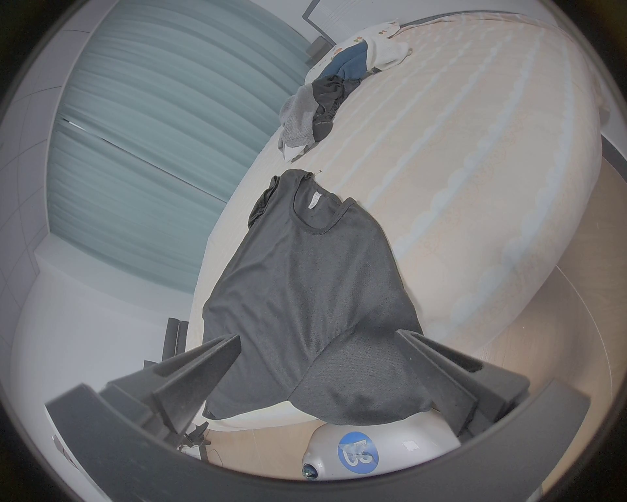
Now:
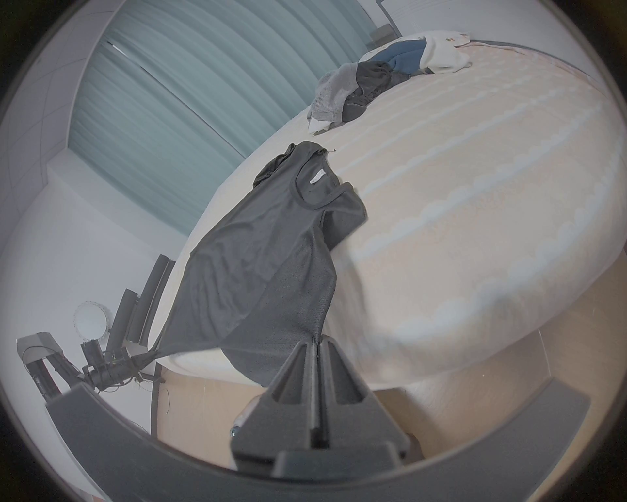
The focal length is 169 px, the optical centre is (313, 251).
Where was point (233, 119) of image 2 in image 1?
[204, 168]
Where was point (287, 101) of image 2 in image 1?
[249, 137]
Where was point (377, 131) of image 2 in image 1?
[355, 141]
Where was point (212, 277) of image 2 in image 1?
[239, 328]
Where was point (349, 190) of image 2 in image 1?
[353, 204]
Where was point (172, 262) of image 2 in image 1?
[184, 322]
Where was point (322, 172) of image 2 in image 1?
[318, 194]
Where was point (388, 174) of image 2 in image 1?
[384, 179]
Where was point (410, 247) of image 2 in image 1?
[434, 238]
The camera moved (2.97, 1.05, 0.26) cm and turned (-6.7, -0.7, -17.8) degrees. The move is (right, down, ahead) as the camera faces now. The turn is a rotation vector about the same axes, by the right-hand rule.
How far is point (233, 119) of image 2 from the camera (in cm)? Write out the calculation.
Match in image 1: (204, 168)
Lens distortion: too large to triangulate
Depth ≈ 120.5 cm
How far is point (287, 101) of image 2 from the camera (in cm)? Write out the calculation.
Match in image 1: (249, 137)
Lens distortion: too large to triangulate
Depth ≈ 115.7 cm
